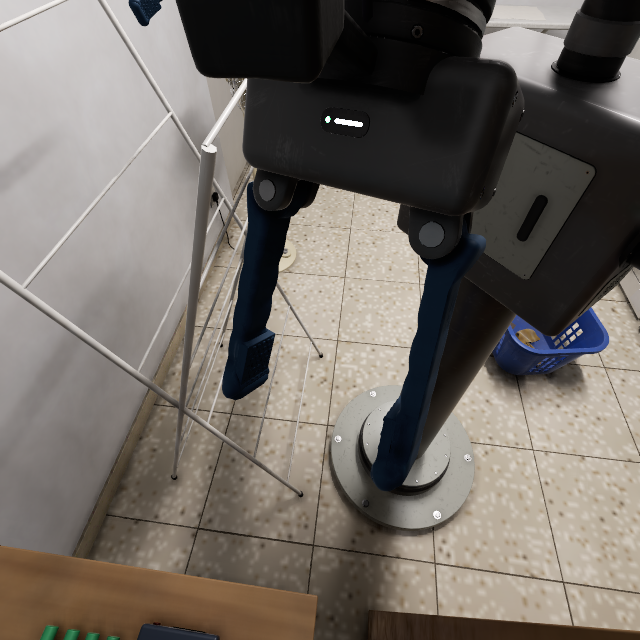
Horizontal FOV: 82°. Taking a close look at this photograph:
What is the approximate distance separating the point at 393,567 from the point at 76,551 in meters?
1.024

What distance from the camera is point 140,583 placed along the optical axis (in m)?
0.451

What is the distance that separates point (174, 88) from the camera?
1.508 metres

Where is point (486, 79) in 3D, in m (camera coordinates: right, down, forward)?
(0.047, -0.068, 0.104)

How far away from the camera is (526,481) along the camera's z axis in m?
1.369

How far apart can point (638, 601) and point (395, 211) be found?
207.9cm

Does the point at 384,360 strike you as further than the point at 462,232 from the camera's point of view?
Yes

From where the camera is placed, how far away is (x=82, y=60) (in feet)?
3.346

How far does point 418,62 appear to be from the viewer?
10.8 centimetres

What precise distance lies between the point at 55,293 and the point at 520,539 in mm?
1651

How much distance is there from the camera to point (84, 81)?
1.034 metres

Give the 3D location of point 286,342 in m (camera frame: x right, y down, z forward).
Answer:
(-0.161, 0.108, 1.760)

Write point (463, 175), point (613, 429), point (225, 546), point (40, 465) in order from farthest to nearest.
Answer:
point (613, 429) → point (225, 546) → point (40, 465) → point (463, 175)

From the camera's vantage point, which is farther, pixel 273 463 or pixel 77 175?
pixel 273 463

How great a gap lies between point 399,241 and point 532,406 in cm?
114.4

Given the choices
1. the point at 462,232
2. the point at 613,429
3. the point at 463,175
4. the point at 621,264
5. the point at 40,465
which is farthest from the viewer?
the point at 613,429

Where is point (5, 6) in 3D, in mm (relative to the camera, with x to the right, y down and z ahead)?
(-682, -680, 796)

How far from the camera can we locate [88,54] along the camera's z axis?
3.409 feet

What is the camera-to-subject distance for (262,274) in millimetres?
191

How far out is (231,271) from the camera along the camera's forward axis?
2.058 m

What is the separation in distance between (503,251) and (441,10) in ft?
1.451

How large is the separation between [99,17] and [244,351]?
138.0 cm
